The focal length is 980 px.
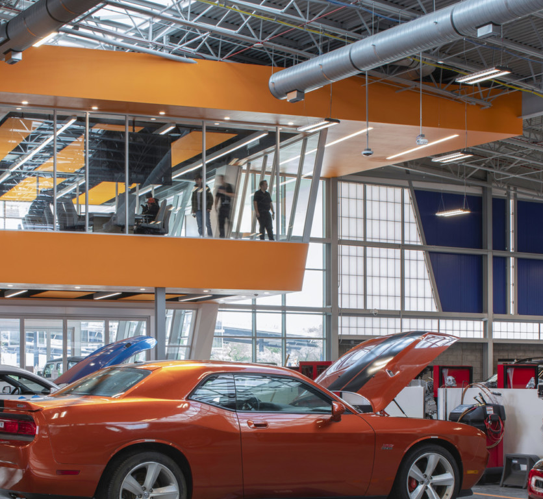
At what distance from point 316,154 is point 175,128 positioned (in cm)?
370

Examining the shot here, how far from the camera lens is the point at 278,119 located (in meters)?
22.4

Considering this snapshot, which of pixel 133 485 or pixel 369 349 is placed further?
pixel 369 349

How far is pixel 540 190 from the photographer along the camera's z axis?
42706 millimetres

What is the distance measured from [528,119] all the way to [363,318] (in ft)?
31.9

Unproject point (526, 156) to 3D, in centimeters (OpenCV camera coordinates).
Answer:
(966, -353, 3783)

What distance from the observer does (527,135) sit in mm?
33529

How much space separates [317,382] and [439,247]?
3022cm

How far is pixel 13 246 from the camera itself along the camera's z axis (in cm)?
1958

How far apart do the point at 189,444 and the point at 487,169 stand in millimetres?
31732

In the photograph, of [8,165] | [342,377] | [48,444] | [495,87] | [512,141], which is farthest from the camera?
[512,141]

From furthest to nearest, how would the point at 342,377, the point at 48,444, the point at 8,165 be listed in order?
the point at 8,165 > the point at 342,377 > the point at 48,444

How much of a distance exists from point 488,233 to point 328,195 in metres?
8.21

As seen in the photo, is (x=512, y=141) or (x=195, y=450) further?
(x=512, y=141)

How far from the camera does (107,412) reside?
776 centimetres

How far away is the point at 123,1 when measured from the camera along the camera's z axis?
19.9 m

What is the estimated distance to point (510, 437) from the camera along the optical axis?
1394cm

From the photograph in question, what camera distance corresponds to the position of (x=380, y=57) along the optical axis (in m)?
18.1

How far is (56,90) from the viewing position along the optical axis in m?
19.8

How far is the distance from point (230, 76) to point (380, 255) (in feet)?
58.3

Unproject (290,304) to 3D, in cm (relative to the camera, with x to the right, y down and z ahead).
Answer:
(67, 195, 3537)

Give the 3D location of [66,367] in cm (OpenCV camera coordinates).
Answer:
(-481, 276, 2302)

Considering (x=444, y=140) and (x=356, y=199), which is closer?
(x=444, y=140)
